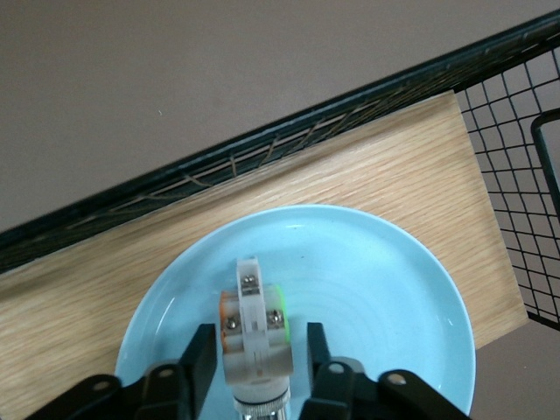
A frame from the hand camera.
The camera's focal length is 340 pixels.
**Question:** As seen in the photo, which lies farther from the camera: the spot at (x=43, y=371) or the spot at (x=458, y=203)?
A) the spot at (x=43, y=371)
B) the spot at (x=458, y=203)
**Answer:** B) the spot at (x=458, y=203)

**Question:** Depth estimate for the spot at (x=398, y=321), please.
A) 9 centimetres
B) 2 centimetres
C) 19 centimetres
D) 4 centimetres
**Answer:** C) 19 centimetres

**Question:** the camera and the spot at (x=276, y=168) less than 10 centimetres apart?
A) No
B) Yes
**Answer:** A) No

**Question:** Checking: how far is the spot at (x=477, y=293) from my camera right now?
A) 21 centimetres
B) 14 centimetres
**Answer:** A) 21 centimetres

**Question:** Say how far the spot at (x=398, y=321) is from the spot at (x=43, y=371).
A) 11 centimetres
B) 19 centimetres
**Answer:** B) 19 centimetres

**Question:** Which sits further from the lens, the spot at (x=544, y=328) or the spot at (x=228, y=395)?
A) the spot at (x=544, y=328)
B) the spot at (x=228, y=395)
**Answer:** A) the spot at (x=544, y=328)

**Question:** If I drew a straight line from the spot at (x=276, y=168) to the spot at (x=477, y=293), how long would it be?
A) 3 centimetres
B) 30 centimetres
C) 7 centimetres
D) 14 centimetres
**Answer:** D) 14 centimetres

